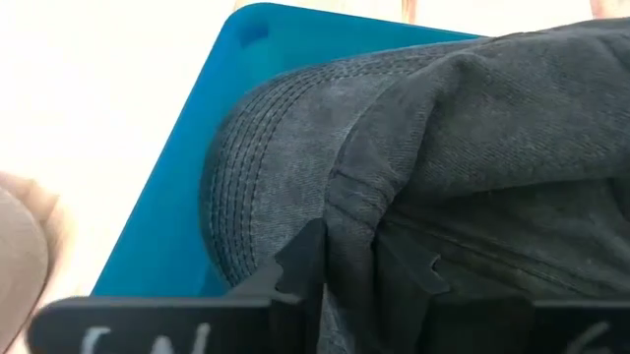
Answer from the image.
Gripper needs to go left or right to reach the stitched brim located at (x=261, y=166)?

left

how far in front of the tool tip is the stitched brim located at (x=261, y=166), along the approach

1.4 centimetres

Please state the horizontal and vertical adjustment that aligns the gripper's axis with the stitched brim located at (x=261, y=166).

left by 3.1 centimetres; up by 2.0 centimetres

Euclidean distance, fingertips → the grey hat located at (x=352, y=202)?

2.2 centimetres

